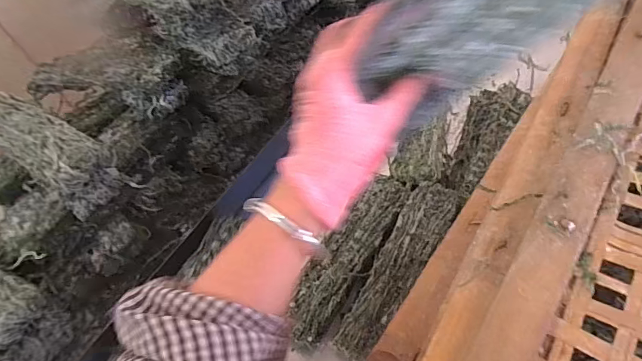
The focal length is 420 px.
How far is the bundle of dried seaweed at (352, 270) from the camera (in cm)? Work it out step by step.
Edges: (400, 183), (294, 341)
True span ≈ 23.2 cm
Apparent span = √((400 - 294)² + (341 - 183)²) = 190 px
Depth = focal length × true span / apparent span = 420 × 23.2 / 190 = 51.3 cm
